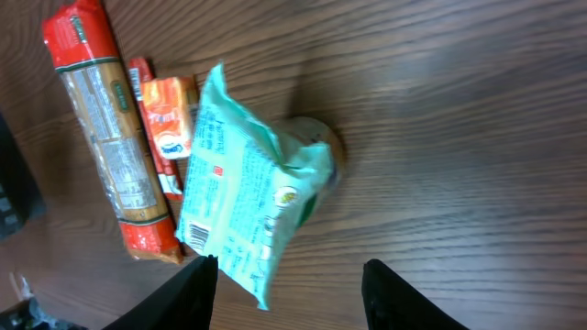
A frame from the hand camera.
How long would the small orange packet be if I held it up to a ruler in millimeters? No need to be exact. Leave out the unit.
74
